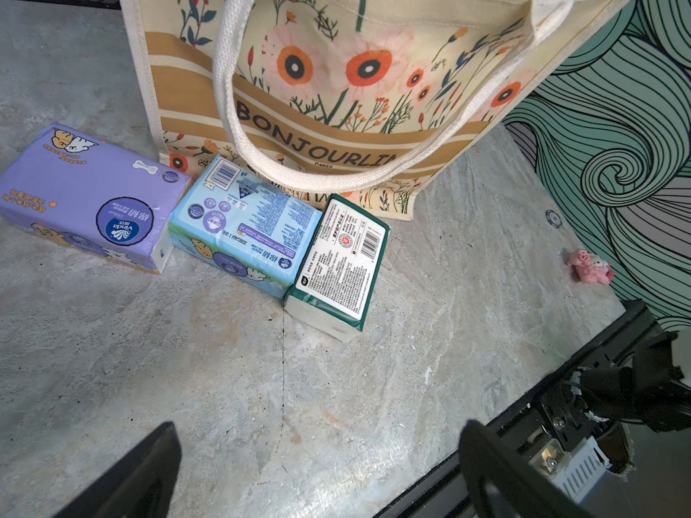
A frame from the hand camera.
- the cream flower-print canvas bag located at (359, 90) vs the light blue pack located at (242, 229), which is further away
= light blue pack
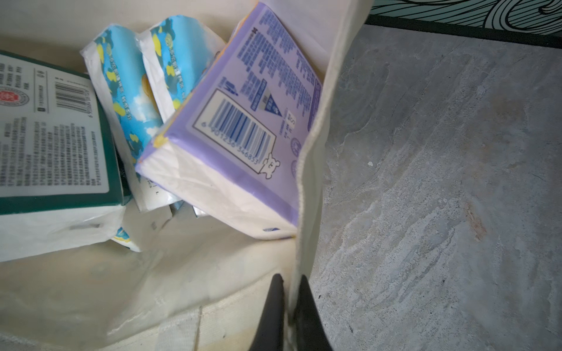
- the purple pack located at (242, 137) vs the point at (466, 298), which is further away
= point at (466, 298)
